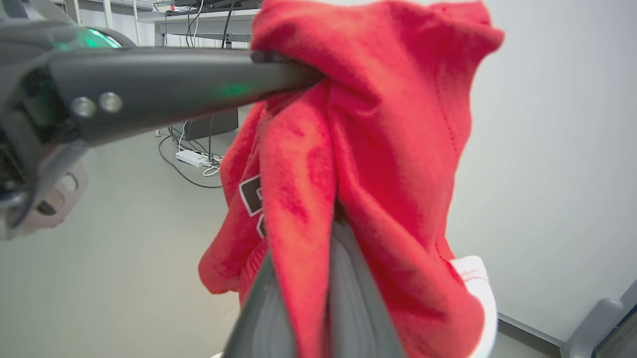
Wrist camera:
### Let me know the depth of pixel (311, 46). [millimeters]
I'd say 72 mm.

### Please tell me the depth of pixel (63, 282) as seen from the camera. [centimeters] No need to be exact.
I'd estimate 66 cm.

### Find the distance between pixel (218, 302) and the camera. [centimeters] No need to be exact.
Somewhere near 66 cm.

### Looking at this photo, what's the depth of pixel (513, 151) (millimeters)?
Approximately 497 mm.

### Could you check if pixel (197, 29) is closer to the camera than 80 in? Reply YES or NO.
YES.

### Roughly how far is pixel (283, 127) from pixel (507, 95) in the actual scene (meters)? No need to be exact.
The distance is about 0.58 m.

